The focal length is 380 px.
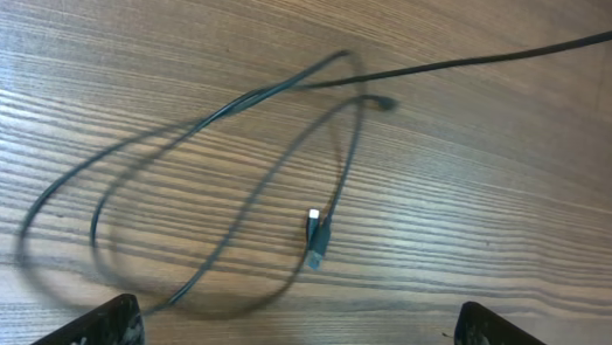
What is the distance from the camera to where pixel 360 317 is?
1.207 feet

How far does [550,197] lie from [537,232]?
4.9 centimetres

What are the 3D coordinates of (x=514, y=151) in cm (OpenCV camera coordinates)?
(24.7, -2.5, 44.9)

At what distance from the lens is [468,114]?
0.42m

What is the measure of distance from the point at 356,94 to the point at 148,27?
7.53 inches

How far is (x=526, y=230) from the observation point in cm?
45.4

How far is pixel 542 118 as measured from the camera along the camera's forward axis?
1.534 feet

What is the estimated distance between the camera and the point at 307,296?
34.8cm

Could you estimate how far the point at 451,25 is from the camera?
417 mm

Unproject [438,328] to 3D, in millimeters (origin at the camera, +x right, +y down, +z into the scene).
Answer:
(143, 168, 403)

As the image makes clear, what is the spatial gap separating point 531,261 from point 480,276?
8.4 cm

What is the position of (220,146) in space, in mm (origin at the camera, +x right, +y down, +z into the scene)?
(-73, -22, 321)

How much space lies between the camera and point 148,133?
30.1cm

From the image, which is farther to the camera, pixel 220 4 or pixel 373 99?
pixel 373 99

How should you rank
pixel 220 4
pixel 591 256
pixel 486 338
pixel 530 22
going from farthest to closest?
pixel 591 256, pixel 530 22, pixel 220 4, pixel 486 338

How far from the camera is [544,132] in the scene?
469 mm

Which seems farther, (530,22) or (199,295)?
(530,22)

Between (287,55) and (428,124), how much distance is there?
165 mm

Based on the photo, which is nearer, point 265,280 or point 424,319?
point 265,280

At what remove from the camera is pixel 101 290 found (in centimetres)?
28.5

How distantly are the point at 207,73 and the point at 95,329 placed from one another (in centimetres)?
27.3

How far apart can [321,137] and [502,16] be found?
10.88 inches

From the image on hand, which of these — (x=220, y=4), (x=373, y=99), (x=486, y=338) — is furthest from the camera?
(x=373, y=99)
